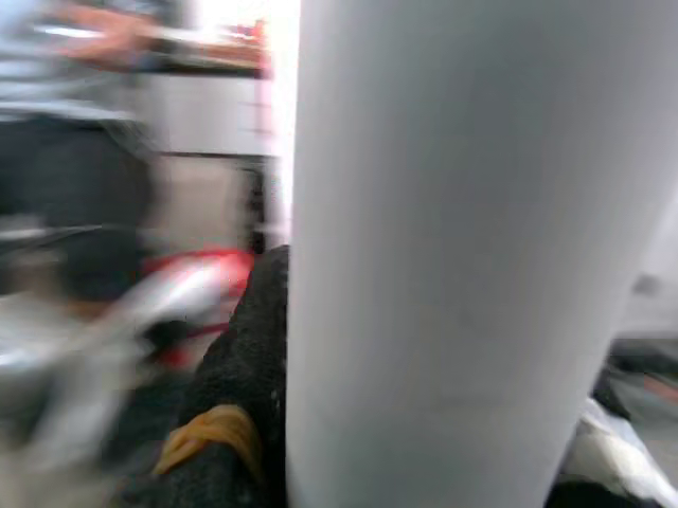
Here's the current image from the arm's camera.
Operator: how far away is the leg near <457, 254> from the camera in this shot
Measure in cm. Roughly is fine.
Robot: ~7 centimeters
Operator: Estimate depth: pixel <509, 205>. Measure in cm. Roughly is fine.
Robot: ~6 centimeters
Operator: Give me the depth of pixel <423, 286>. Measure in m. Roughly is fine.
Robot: ~0.07 meters
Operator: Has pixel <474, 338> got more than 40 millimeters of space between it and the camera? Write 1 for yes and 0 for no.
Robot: 1
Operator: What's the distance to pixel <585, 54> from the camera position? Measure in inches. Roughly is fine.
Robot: ~2 inches
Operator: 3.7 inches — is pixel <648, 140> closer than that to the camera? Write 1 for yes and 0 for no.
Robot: 1
